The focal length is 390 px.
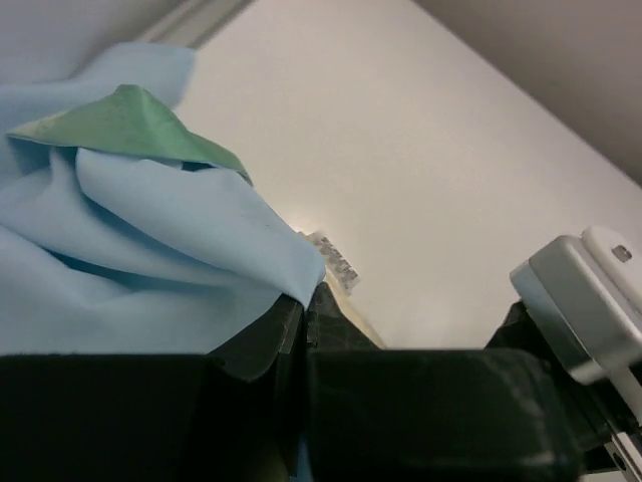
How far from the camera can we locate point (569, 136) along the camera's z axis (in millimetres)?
571

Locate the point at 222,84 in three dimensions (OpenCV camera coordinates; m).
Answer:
(-0.103, -0.164, 0.396)

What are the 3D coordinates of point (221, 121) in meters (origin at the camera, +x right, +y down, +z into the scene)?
(-0.100, -0.122, 0.380)

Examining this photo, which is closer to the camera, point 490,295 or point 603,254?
point 603,254

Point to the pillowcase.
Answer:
[150,251]

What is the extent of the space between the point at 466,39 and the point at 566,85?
17.2 cm

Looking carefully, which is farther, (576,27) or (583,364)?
(576,27)

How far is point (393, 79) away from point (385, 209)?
0.605ft

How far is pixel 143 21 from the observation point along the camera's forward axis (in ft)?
1.28

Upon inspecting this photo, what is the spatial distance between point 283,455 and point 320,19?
1.680 feet

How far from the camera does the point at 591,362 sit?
0.13 metres

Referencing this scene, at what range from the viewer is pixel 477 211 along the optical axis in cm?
45.7

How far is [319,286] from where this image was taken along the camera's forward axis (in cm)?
13.5

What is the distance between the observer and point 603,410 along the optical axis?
0.14m

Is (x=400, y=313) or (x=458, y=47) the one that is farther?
(x=458, y=47)

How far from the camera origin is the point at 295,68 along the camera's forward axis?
43.7cm

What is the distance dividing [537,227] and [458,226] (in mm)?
122

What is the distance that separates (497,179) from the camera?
0.49 meters
